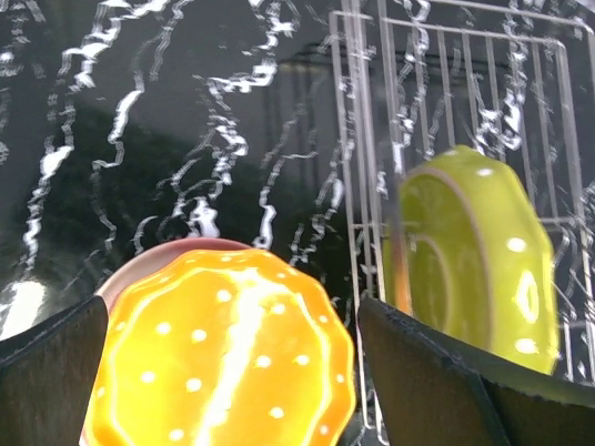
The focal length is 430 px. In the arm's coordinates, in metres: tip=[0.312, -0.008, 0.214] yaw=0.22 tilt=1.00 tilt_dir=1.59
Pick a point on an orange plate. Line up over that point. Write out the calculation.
Orange plate: at (223, 372)
Where the gripper would land: (169, 303)
Offset right in the picture ≈ 0.041 m
Offset up in the picture ≈ -0.049 m
Picture right, in the arm's axes = (cos(yaw), sin(yaw)) = (cos(0.22), sin(0.22)) = (0.976, 0.218)
Picture up, in the arm's axes = (-sin(yaw), cos(yaw)) = (-0.218, 0.976)
Move = offset right × picture right + offset up × picture up = 0.041 × (0.976, 0.218) + (-0.049) × (-0.218, 0.976) = (0.051, -0.039) m
New position = tip + move = (0.312, -0.008) + (0.051, -0.039) = (0.363, -0.047) m
Distance to move = √(0.051² + (-0.039)²) = 0.064 m
Lined up to begin with (within 0.02 m)? 0.064 ≥ 0.02, so no
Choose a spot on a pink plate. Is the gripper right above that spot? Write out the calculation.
Pink plate: at (169, 253)
Where the gripper would land: (169, 303)
Offset right in the picture ≈ 0.000 m
Offset up in the picture ≈ 0.039 m
Picture right, in the arm's axes = (cos(yaw), sin(yaw)) = (cos(0.22), sin(0.22)) = (0.976, 0.218)
Picture up, in the arm's axes = (-sin(yaw), cos(yaw)) = (-0.218, 0.976)
Move = offset right × picture right + offset up × picture up = 0.000 × (0.976, 0.218) + 0.039 × (-0.218, 0.976) = (-0.009, 0.038) m
New position = tip + move = (0.312, -0.008) + (-0.009, 0.038) = (0.303, 0.030) m
Distance to move = √((-0.009)² + 0.038²) = 0.039 m
Lined up (within 0.02 m)? 0.039 ≥ 0.02, so no
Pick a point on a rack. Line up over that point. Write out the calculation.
Rack: at (462, 83)
Where the gripper would land: (169, 303)
Offset right in the picture ≈ 0.303 m
Offset up in the picture ≈ 0.231 m
Picture right, in the arm's axes = (cos(yaw), sin(yaw)) = (cos(0.22), sin(0.22)) = (0.976, 0.218)
Picture up, in the arm's axes = (-sin(yaw), cos(yaw)) = (-0.218, 0.976)
Move = offset right × picture right + offset up × picture up = 0.303 × (0.976, 0.218) + 0.231 × (-0.218, 0.976) = (0.245, 0.292) m
New position = tip + move = (0.312, -0.008) + (0.245, 0.292) = (0.557, 0.284) m
Distance to move = √(0.245² + 0.292²) = 0.381 m
Lined up to begin with (within 0.02 m)? 0.381 ≥ 0.02, so no
